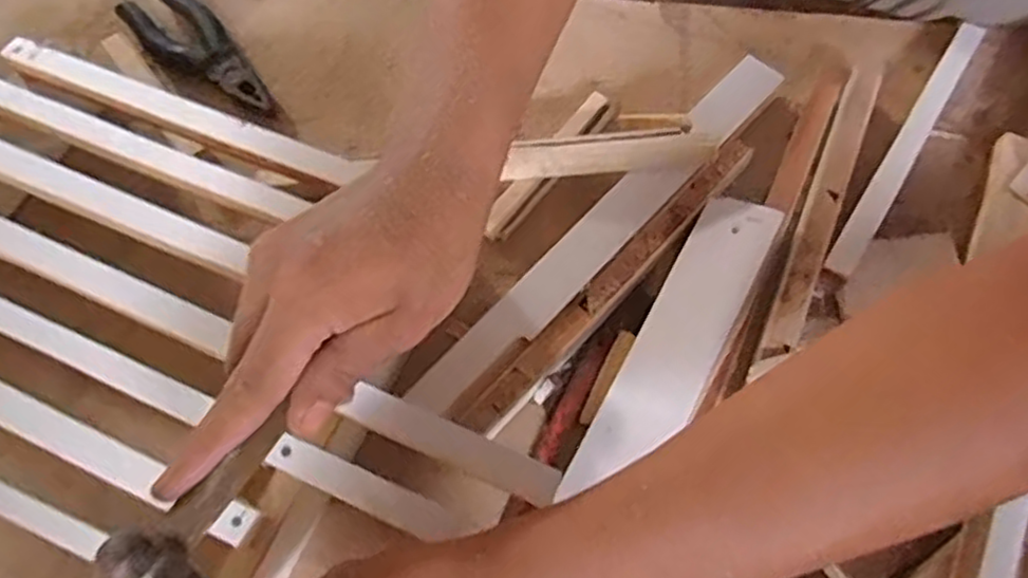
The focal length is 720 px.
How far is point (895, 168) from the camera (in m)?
0.457
